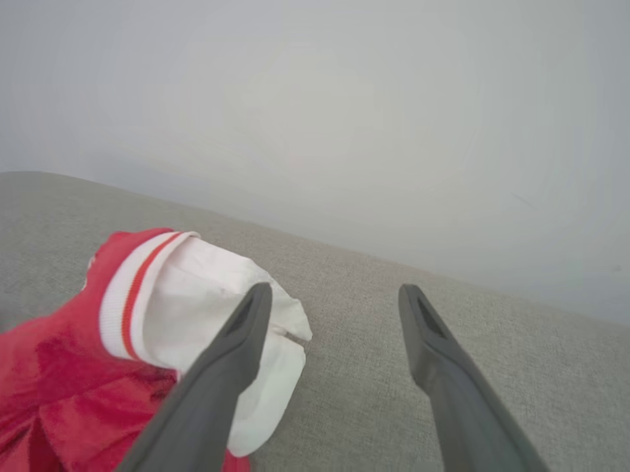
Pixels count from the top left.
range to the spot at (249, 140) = 453 millimetres
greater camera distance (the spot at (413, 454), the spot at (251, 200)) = the spot at (251, 200)
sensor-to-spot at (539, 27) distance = 277 millimetres
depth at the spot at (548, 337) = 292 millimetres
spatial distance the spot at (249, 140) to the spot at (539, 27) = 345 millimetres
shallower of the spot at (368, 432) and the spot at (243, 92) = the spot at (368, 432)
